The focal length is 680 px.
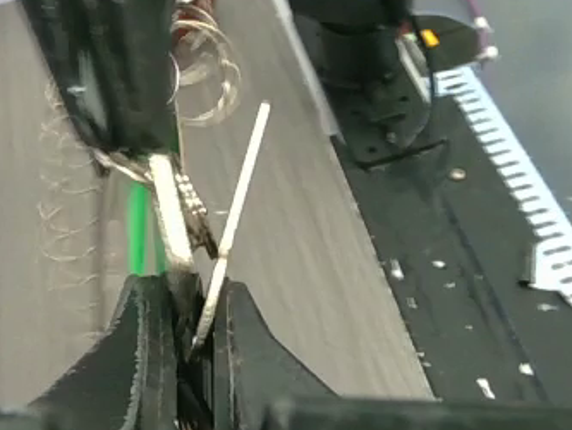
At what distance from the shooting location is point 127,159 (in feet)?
0.406

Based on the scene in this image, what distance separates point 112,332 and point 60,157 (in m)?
0.494

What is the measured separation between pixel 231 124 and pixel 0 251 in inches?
8.43

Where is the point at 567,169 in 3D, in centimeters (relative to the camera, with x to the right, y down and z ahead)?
(19.7, -3.2, 50.1)

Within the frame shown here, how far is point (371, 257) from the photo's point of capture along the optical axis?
0.480m

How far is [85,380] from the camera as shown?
86 mm

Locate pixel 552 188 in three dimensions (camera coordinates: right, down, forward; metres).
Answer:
(0.184, -0.019, 0.493)

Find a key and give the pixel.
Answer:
(241, 188)

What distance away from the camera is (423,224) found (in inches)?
19.24

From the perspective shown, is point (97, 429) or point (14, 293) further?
point (14, 293)

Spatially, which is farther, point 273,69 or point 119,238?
point 273,69

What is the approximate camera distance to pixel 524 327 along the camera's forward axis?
0.438 meters

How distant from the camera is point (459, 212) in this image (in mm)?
489

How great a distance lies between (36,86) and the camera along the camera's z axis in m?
0.620

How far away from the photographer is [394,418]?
0.116 feet

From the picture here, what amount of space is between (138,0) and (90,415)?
0.235 ft

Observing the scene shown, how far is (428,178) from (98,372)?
1.448ft

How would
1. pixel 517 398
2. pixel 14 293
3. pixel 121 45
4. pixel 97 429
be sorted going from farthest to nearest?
pixel 14 293
pixel 517 398
pixel 121 45
pixel 97 429
